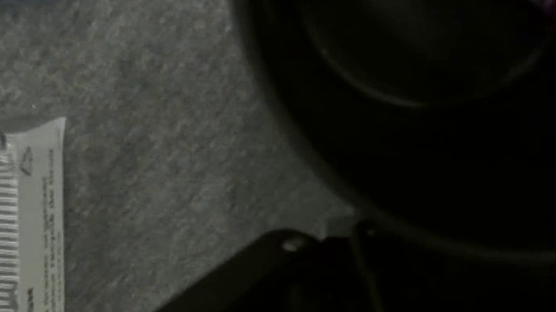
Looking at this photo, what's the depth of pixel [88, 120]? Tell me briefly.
The camera sees pixel [88, 120] at a depth of 20.5 cm.
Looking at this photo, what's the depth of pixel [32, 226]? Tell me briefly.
The camera sees pixel [32, 226] at a depth of 17.6 cm.
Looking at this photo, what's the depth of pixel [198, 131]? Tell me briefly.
The camera sees pixel [198, 131] at a depth of 20.4 cm.
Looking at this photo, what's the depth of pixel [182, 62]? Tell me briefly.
The camera sees pixel [182, 62] at a depth of 19.9 cm.
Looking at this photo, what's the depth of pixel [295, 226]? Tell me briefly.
The camera sees pixel [295, 226] at a depth of 20.9 cm.
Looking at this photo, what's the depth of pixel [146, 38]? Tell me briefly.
The camera sees pixel [146, 38] at a depth of 19.8 cm.
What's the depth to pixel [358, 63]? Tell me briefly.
Along the camera's viewing axis, pixel [358, 63] is 15.9 cm out.
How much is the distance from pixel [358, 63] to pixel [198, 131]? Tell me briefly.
The real-world distance between pixel [358, 63] and pixel [198, 131] is approximately 6.9 cm.
